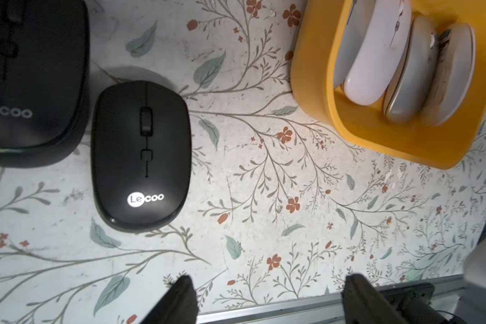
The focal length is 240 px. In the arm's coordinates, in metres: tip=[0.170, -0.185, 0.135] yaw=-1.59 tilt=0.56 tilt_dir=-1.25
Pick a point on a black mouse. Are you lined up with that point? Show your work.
Black mouse: at (143, 154)
Where the gripper would land: (191, 178)
Error right in the picture: about -0.033 m
Error up in the picture: about 0.032 m
Picture right, in the arm's axes = (cos(yaw), sin(yaw)) = (cos(-1.59), sin(-1.59)) = (-0.019, -1.000)
Picture up, in the arm's axes = (-sin(yaw), cos(yaw)) = (1.000, -0.019)
Move = error right * picture right + error up * picture up = -0.033 * (-0.019, -1.000) + 0.032 * (1.000, -0.019) = (0.033, 0.032) m
Target = tip + move = (0.170, -0.185) + (0.033, 0.032) = (0.203, -0.153) m
Distance to move = sqrt(0.033^2 + 0.032^2) = 0.046 m
Lined up (within 0.02 m)? 0.046 >= 0.02, so no
